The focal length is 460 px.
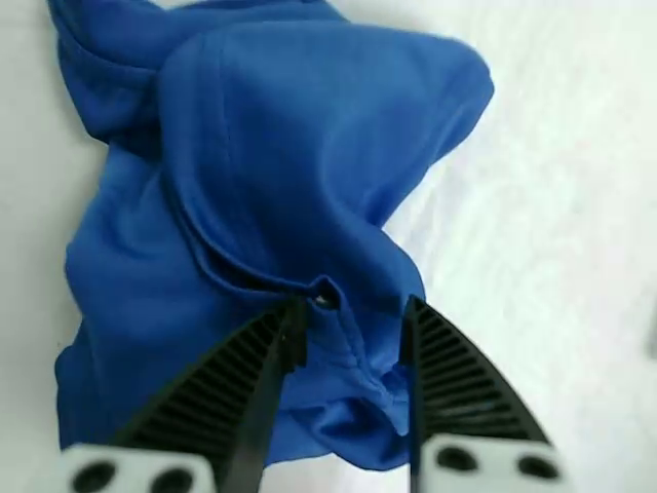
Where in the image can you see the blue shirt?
[287,174]

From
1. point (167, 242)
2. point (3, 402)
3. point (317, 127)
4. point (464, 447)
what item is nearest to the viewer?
point (464, 447)

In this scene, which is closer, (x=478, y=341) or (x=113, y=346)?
(x=113, y=346)

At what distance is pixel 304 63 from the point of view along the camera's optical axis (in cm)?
12.2

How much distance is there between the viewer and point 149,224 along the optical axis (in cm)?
14.5

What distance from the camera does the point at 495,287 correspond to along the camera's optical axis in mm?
180

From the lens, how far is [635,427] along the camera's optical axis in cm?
18.7

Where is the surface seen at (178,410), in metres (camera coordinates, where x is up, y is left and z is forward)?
(-0.031, 0.028, 0.088)

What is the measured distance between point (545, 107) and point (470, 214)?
4.5cm

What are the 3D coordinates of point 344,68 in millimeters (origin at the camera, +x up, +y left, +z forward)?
(47, -4, 123)

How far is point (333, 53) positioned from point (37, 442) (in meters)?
0.207

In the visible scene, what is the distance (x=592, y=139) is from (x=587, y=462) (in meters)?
0.131

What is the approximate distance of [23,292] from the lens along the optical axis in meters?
0.194

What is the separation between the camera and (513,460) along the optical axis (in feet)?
0.244

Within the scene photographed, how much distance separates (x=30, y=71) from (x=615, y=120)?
0.218 m

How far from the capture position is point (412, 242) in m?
0.179

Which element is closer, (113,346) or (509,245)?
(113,346)

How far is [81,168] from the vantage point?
183 mm
